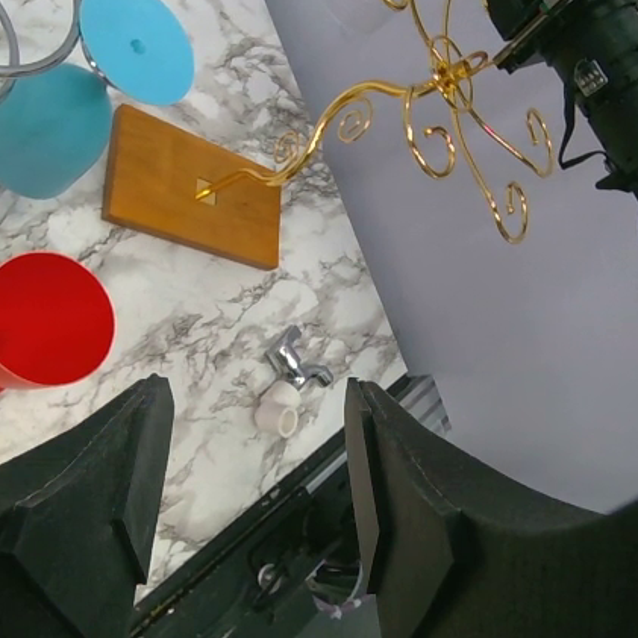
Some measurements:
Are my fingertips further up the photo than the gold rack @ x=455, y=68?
No.
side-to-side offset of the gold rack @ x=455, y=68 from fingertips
Right by 12.9 cm.
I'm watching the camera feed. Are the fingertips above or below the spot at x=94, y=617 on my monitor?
Above.
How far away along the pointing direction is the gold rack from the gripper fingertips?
Approx. 32.3 cm.
